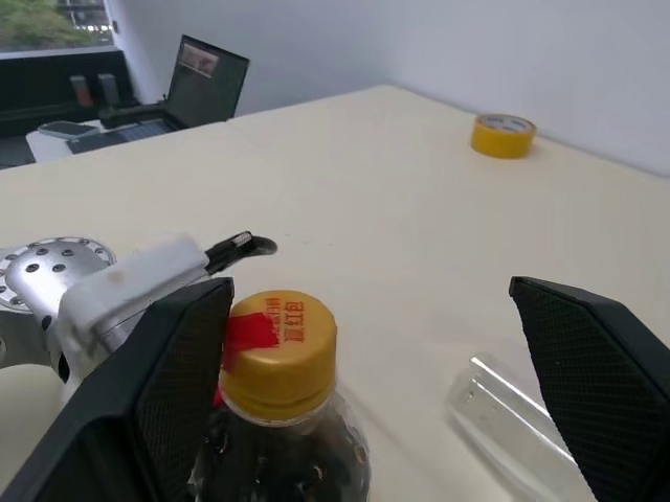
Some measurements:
### Compare the depth of the cap seen at x=281, y=348 and the point at x=21, y=318. Which is farther?
The point at x=21, y=318.

### Is it the case that the point at x=386, y=296 is closer to the camera than the point at x=228, y=402? Return a boolean.
False

### Let me know the depth of the point at x=378, y=346. Answer in inches.
About 11.9 inches.

### Is the point at x=315, y=428 further away from the camera than the point at x=601, y=319? Return a boolean.
True

### What's the depth to the point at x=588, y=373 (inches)?
About 2.9 inches.

### From the point at x=588, y=373, how far is the point at x=386, y=296 (inches)?
About 10.7 inches.

